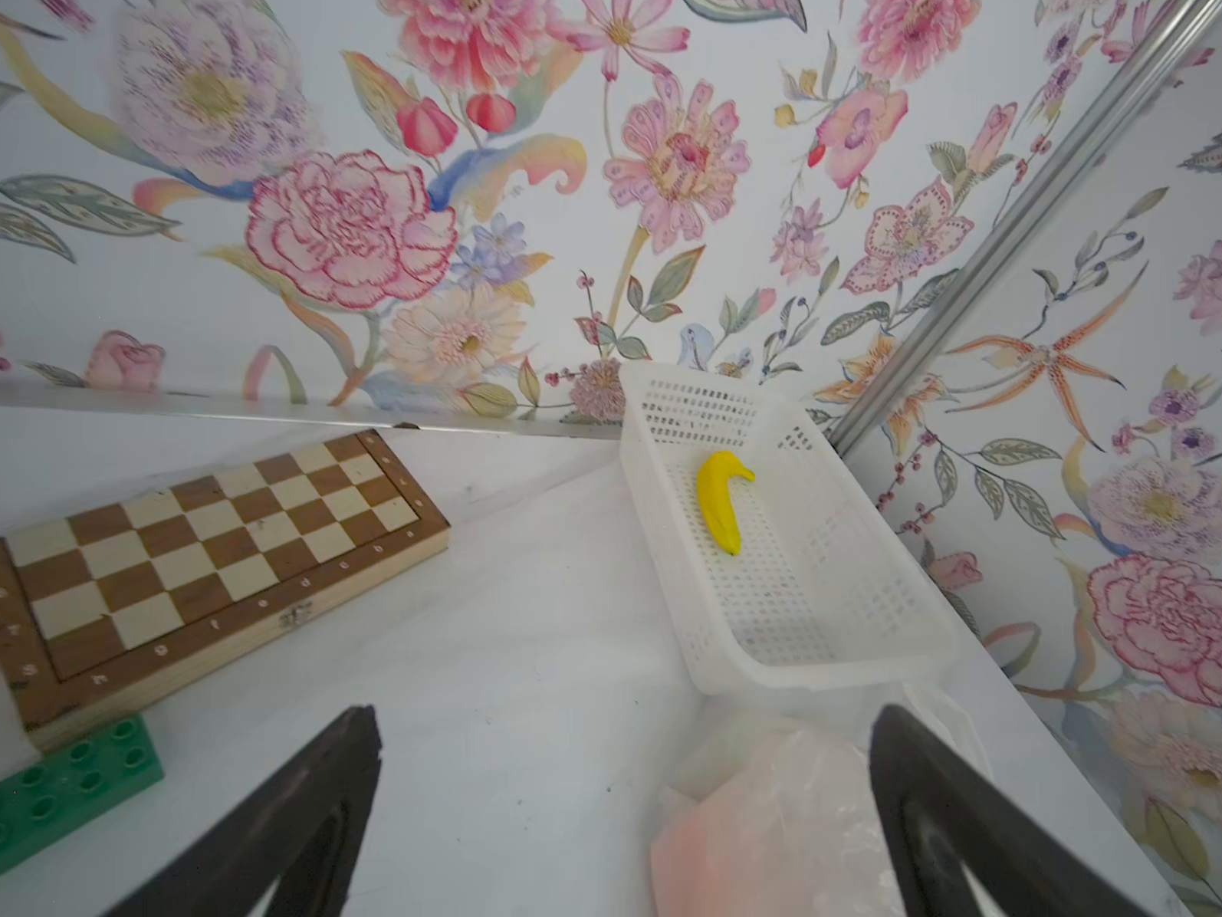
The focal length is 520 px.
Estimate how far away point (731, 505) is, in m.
0.637
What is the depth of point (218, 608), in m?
0.317
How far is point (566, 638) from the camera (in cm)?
42.8
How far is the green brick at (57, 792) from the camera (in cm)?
23.6
